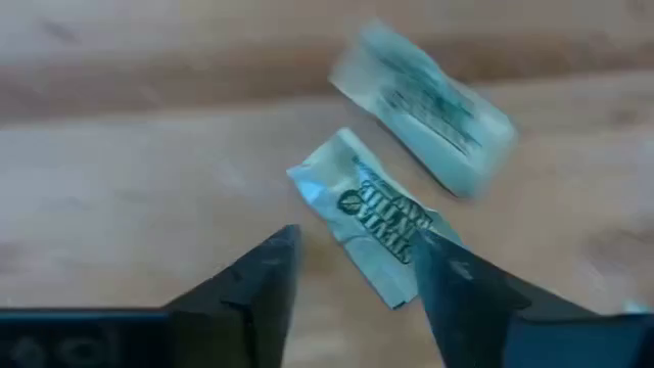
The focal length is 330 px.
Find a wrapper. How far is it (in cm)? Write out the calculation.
Position in the image: (386, 217)
Edge pixels: (339, 243), (405, 190)
Size in the image = sqrt((405 - 339)^2 + (243 - 190)^2) = 85 px
Physical size: about 2.7 cm
Distance from the camera = focal length * physical size / size in the image = 330 * 2.7 / 85 = 10.5 cm
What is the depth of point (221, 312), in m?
0.06
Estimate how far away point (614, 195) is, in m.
0.12
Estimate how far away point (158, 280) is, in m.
0.10
